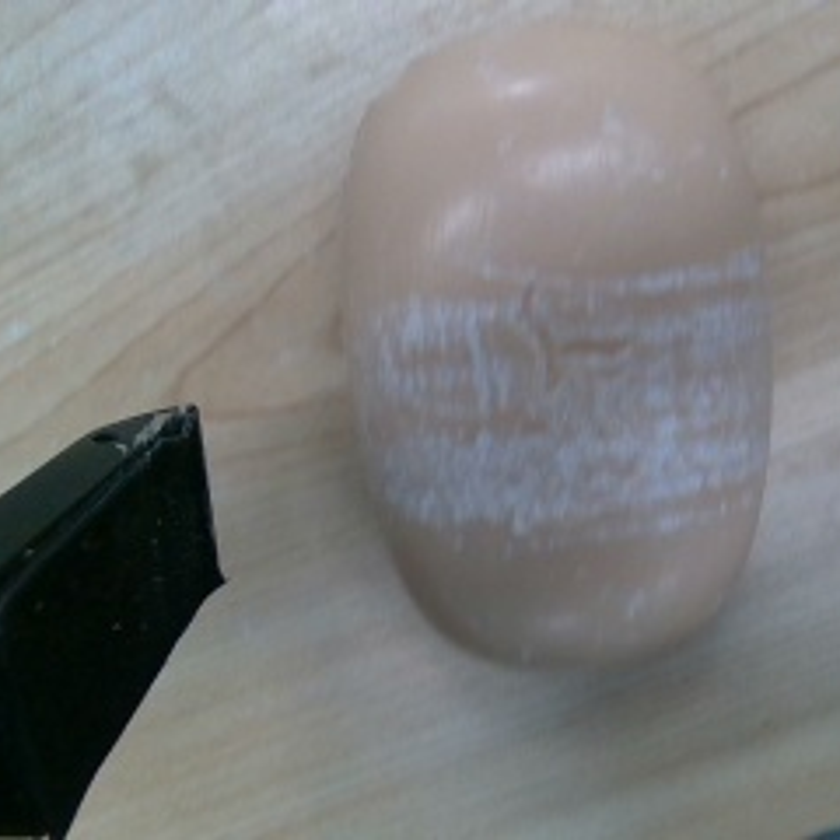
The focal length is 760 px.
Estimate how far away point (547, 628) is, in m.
0.106
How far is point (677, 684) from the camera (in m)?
0.138
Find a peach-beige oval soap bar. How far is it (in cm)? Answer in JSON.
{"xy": [554, 306], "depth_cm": 9.3}
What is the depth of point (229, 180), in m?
0.112
